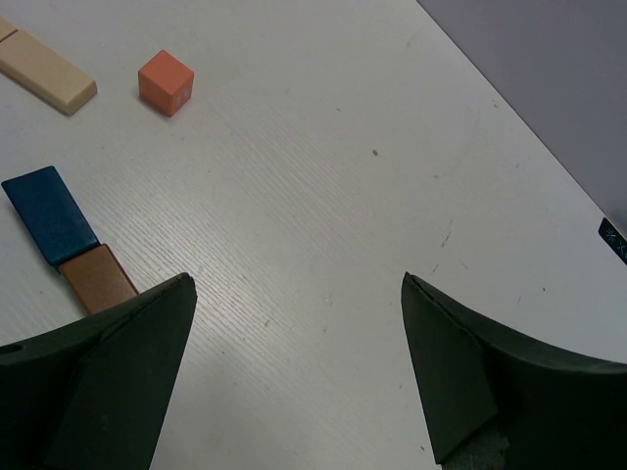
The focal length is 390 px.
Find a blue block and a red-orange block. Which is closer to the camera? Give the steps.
Blue block: pixel (40, 196), depth ≈ 23.3 cm
Red-orange block: pixel (167, 80), depth ≈ 28.5 cm
Comparison: 23.3 < 28.5
Closer to the camera: blue block
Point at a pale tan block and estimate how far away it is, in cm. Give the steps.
Pixel: (26, 61)
Edges: (32, 91), (57, 54)
Apparent size = √((57 − 32)² + (91 − 54)²) = 45 px
Actual size ≈ 3.3 cm
Depth = focal length × actual size ÷ apparent size = 390 × 3.3 ÷ 45 = 28.6 cm
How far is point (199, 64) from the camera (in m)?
0.332
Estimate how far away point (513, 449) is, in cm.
7.0
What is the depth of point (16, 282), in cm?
24.0
